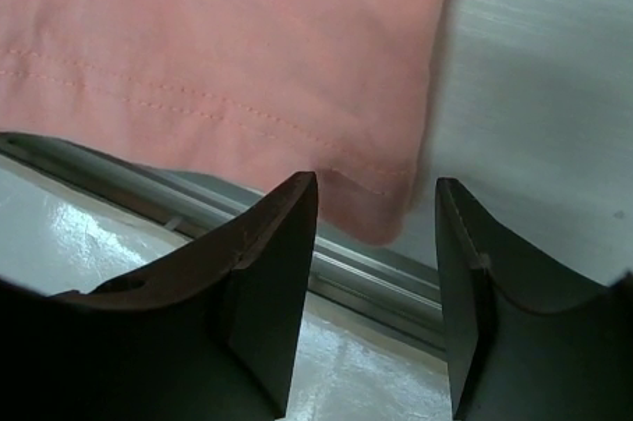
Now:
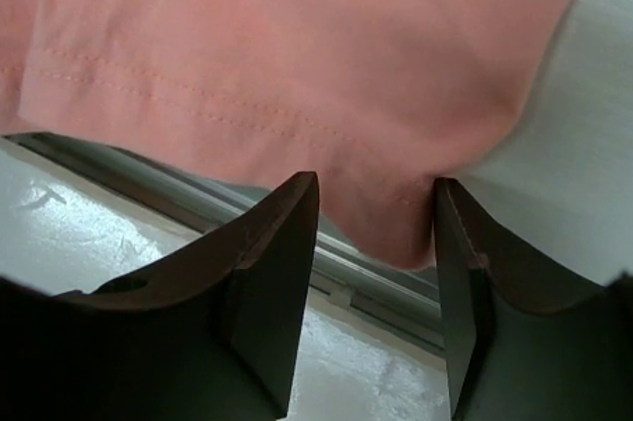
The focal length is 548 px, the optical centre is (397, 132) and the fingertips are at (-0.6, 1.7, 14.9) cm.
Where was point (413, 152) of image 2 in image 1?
[336, 127]
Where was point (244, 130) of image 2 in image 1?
[174, 114]
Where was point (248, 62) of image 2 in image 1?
[172, 46]
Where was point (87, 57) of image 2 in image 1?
[19, 52]
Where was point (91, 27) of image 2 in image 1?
[20, 21]
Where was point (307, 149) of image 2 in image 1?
[236, 131]
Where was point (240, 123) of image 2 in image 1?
[169, 107]
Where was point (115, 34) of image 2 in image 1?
[44, 27]
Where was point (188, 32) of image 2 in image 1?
[110, 21]
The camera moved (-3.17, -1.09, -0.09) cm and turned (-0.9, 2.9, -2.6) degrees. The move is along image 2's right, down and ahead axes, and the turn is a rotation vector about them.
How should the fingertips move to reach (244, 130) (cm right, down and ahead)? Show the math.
Same point in image 1: (174, 114)
Lens distortion: small
With the camera's turn undone = (174, 114) rotated by (0.9, -2.9, 2.6) degrees = (142, 94)
Disparity in x = 142 - 244 = -102 px
Pixels from centre = 142 - 397 = -255 px
Depth = (focal length · move right - pixels from centre · move ahead) / disparity = (548 · (-3.17) - (-255) · (-0.09)) / (-102) = (-1737.16 - 22.95) / (-102) = -1760.11 / (-102) = 17.3 cm
Right of the camera = (x - centre x) · depth / focal length = (244 - 397) · 17.3 / 548 = -4.8 cm
Down from the camera = (y - centre y) · depth / focal length = (130 - 132) · 17.3 / 548 = -0.1 cm
From the fingertips = (right, down, depth) - fingertips = (-4.8, -0.1, 17.3) - (-0.6, 1.7, 14.9) = (-4.2, -1.8, 2.4) cm
Between the fingers? no
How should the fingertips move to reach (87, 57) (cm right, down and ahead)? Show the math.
Same point in image 1: (19, 52)
Lens distortion: small
With the camera's turn undone = (19, 52) rotated by (0.9, -2.9, 2.6) degrees = (-20, 22)
Disparity in x = -20 - 87 = -107 px
Pixels from centre = -20 - 397 = -417 px
Depth = (focal length · move right - pixels from centre · move ahead) / disparity = (548 · (-3.17) - (-417) · (-0.09)) / (-107) = (-1737.16 - 37.53) / (-107) = -1774.69 / (-107) = 16.6 cm
Right of the camera = (x - centre x) · depth / focal length = (87 - 397) · 16.6 / 548 = -9.4 cm
Down from the camera = (y - centre y) · depth / focal length = (57 - 132) · 16.6 / 548 = -2.3 cm
From the fingertips = (right, down, depth) - fingertips = (-9.4, -2.3, 16.6) - (-0.6, 1.7, 14.9) = (-8.8, -4.0, 1.7) cm
Between the fingers? no
